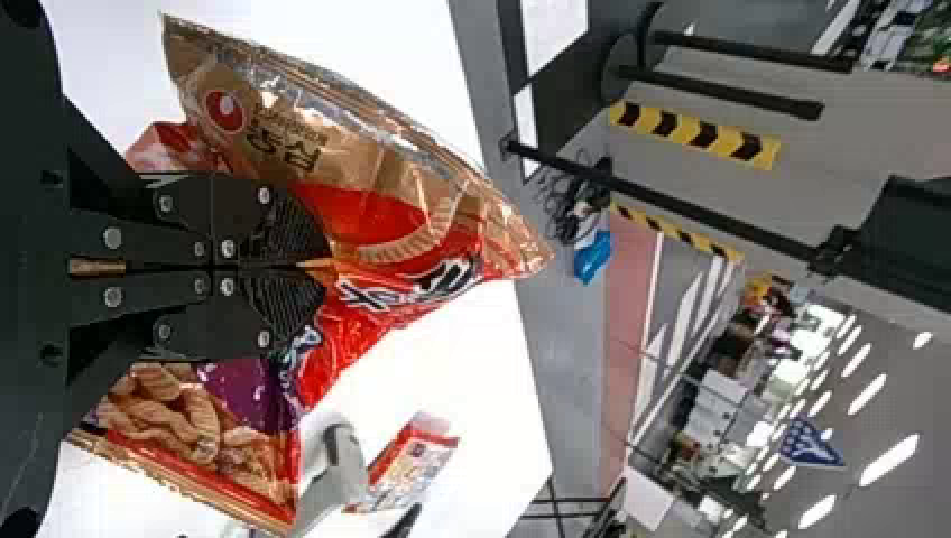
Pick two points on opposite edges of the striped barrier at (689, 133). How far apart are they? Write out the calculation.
Actual size ≈ 76.2 cm
Opposite edges: (612, 114), (775, 155)
Size in pixels = √((775 − 612)² + (155 − 114)²) = 168 px
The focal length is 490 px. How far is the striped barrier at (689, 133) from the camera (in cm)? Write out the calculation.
Distance = focal length × actual size ÷ size in pixels = 490 × 76.2 ÷ 168 = 222.2 cm
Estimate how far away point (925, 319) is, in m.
2.040
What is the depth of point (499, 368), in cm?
103.4
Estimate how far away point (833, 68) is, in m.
2.047
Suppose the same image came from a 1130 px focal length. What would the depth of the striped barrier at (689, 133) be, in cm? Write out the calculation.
Distance = focal length × actual size ÷ size in pixels = 1130 × 76.2 ÷ 168 = 512.5 cm
